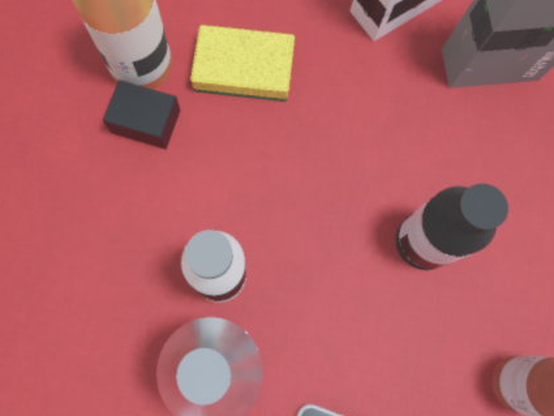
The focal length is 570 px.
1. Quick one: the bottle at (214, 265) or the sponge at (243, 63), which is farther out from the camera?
sponge
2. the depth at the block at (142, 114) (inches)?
18.7
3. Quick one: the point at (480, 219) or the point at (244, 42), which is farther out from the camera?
point at (244, 42)
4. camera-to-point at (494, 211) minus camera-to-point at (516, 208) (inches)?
-5.5
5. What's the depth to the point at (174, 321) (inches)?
18.5
